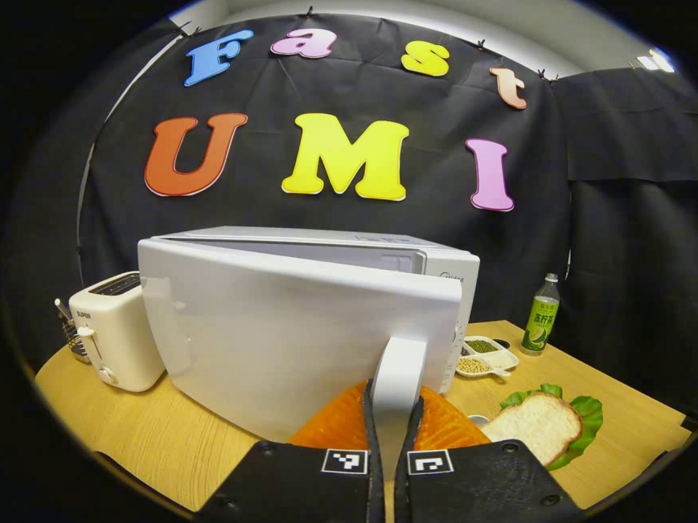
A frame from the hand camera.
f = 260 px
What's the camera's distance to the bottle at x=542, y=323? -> Roughly 401mm.
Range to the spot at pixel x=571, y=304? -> 699mm, roughly.
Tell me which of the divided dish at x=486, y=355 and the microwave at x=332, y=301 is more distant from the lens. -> The divided dish lies farther out.
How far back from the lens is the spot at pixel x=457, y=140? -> Its depth is about 688mm.
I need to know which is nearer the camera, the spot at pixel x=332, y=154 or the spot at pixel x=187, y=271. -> Should be the spot at pixel x=187, y=271.
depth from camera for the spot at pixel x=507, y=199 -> Estimated at 709mm.
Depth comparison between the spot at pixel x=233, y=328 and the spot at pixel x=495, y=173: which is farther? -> The spot at pixel x=495, y=173 is more distant.
